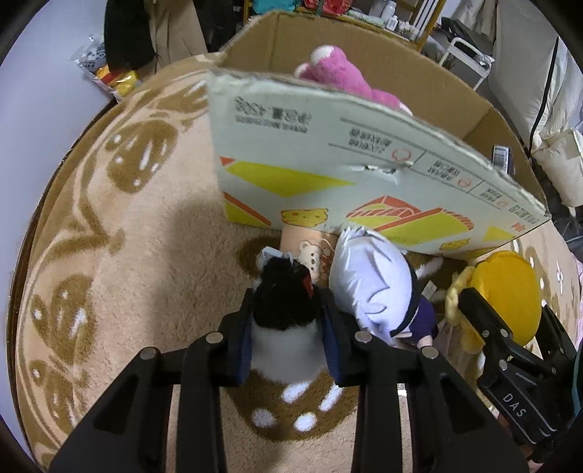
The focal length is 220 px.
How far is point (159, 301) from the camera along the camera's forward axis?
0.435 ft

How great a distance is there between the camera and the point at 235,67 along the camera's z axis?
0.074 m

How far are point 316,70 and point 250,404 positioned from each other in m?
0.231

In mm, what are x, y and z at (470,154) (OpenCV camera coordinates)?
(71, -32, 62)

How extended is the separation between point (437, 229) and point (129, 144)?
292 millimetres

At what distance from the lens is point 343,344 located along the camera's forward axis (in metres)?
0.074

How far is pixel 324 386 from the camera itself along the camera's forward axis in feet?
0.429

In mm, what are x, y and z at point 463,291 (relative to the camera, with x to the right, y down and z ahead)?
(123, 38, 120)

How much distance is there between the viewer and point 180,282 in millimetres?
139

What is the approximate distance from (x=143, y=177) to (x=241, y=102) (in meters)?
0.163

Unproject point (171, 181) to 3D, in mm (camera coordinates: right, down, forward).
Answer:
(-99, -48, 169)

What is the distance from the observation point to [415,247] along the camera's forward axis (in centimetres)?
15.7

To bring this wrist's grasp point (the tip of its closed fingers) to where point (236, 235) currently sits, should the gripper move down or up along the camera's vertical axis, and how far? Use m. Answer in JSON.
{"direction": "up", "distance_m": 0.036}

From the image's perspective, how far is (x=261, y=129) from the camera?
7.2 centimetres

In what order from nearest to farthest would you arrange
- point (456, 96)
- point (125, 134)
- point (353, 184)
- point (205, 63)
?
1. point (353, 184)
2. point (456, 96)
3. point (125, 134)
4. point (205, 63)

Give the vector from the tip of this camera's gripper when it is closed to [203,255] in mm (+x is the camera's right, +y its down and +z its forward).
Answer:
(-59, -22, 17)

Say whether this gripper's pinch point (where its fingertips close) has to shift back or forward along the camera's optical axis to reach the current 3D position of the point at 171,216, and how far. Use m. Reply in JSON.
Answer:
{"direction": "forward", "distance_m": 0.026}

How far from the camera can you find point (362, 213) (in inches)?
4.75

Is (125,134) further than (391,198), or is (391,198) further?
(125,134)

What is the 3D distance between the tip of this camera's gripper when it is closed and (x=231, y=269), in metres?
0.044

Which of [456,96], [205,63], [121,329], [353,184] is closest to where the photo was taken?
[353,184]

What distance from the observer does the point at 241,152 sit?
0.084 m

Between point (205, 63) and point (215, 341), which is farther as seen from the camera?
point (205, 63)

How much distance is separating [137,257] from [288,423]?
0.534 feet

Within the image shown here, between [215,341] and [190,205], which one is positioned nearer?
[215,341]

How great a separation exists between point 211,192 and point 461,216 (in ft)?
0.578

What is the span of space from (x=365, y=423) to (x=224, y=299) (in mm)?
117
